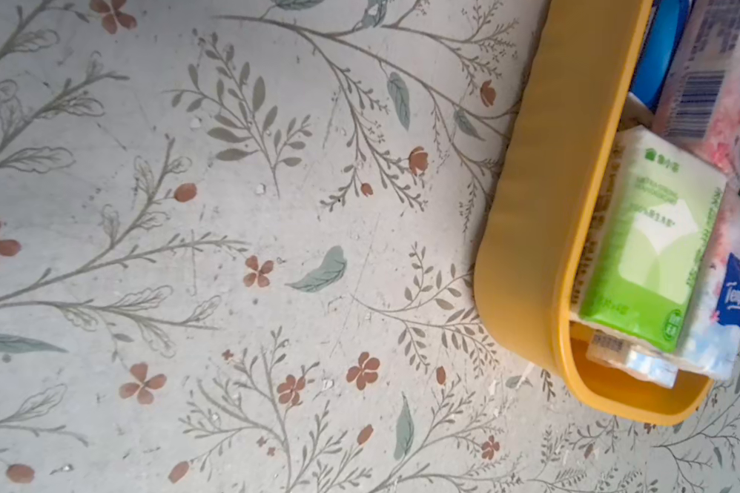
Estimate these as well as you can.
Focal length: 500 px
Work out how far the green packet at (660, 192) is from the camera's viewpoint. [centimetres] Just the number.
18.8
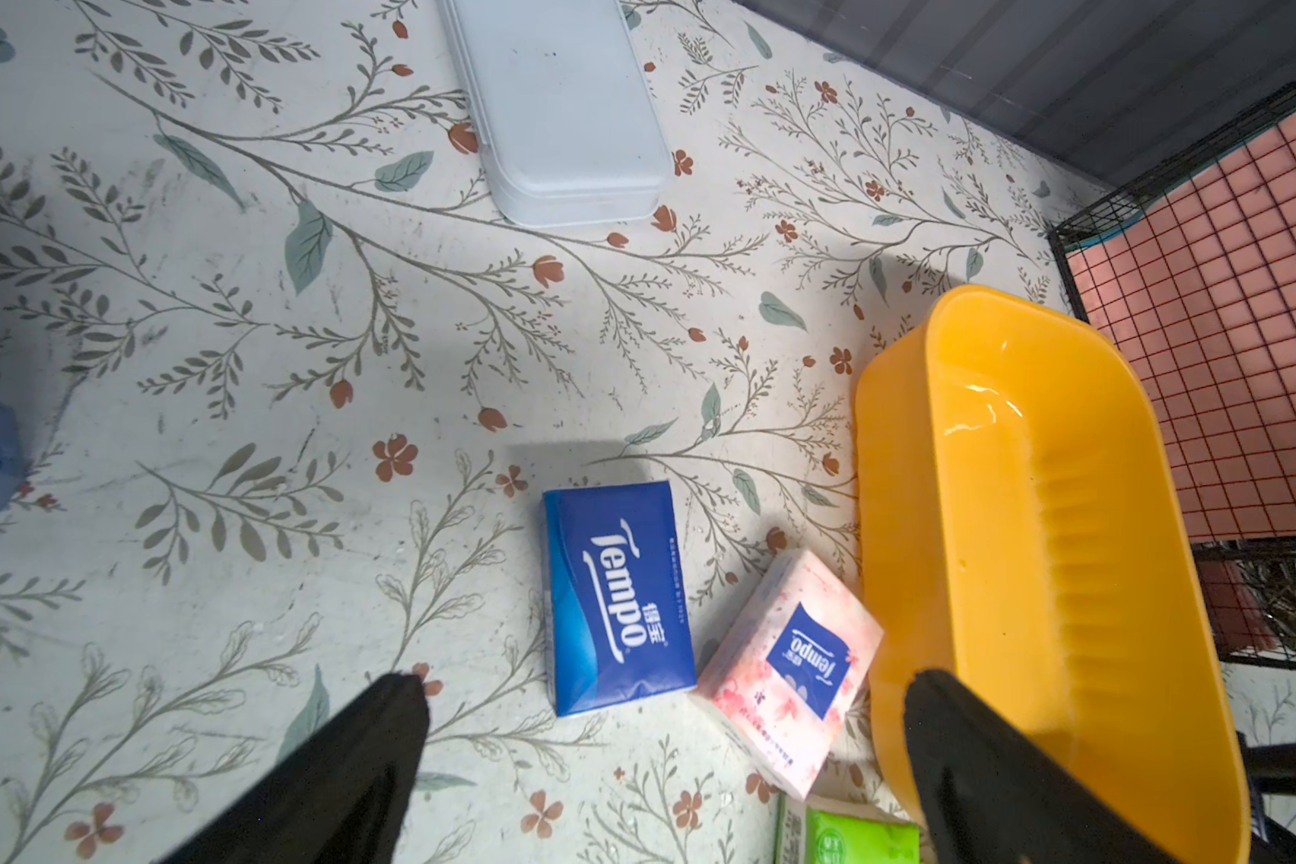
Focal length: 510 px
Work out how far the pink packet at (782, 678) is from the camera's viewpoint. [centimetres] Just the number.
20.2
